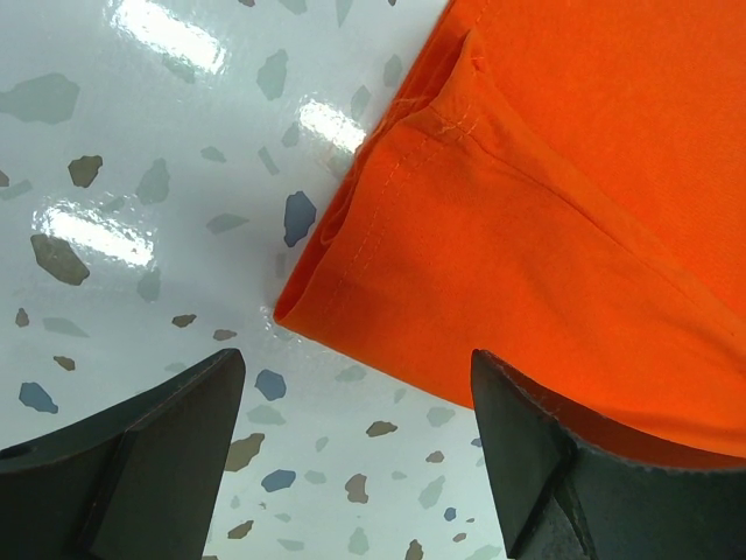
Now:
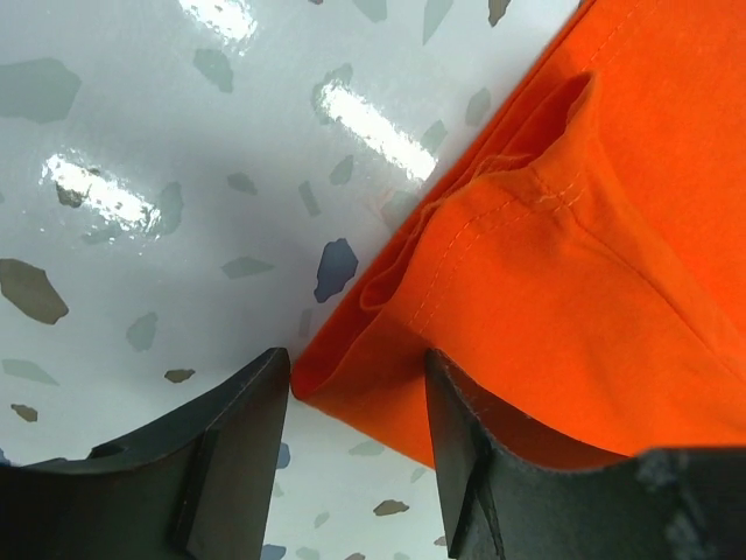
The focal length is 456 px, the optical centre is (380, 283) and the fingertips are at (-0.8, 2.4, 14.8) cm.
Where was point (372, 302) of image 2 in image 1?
[328, 237]
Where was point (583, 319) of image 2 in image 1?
[513, 236]
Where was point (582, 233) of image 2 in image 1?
[490, 159]
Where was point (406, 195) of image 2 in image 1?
[346, 149]
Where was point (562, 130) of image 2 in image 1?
[450, 73]
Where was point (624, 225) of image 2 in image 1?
[524, 148]
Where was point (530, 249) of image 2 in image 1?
[452, 178]
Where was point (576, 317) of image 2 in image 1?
[507, 236]
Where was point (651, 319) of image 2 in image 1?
[570, 229]
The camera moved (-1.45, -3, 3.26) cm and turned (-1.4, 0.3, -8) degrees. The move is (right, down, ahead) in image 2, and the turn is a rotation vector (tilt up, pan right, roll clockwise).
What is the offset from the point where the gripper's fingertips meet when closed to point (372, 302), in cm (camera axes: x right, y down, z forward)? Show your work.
Match in image 1: (328, 237)
Lens distortion: small
Without the rotation = (328, 237) rotated by (1.4, -0.3, 8) degrees = (333, 219)
Disparity in y = 219 − 302 = -83 px
Pixels from centre = 219 − 283 = -64 px
Depth = (focal length × move down − pixels from centre × move ahead) / disparity = (456 × (-3) − (-64) × 3.26) / (-83) = (-1368 − (-208.64)) / (-83) = -1159.36 / (-83) = 14.0 cm
Right of the camera = (x − centre x) × depth / focal length = (372 − 380) × 14.0 / 456 = -0.2 cm
Down from the camera = (y − centre y) × depth / focal length = (302 − 283) × 14.0 / 456 = 0.6 cm
Offset = (right, down, depth) − fingertips = (-0.2, 0.6, 14.0) − (-0.8, 2.4, 14.8) = (0.6, -1.8, -0.8) cm
Between the fingers? no
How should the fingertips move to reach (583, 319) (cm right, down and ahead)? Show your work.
Match in image 1: (513, 236)
Lens distortion: small
Without the rotation = (513, 236) rotated by (1.4, -0.3, 8) degrees = (517, 244)
Disparity in y = 244 − 319 = -75 px
Pixels from centre = 244 − 283 = -39 px
Depth = (focal length × move down − pixels from centre × move ahead) / disparity = (456 × (-3) − (-39) × 3.26) / (-75) = (-1368 − (-127.14)) / (-75) = -1240.86 / (-75) = 16.5 cm
Right of the camera = (x − centre x) × depth / focal length = (583 − 380) × 16.5 / 456 = 7.3 cm
Down from the camera = (y − centre y) × depth / focal length = (319 − 283) × 16.5 / 456 = 1.3 cm
Offset = (right, down, depth) − fingertips = (7.3, 1.3, 16.5) − (-0.8, 2.4, 14.8) = (8.1, -1.1, 1.7) cm
Between the fingers? no
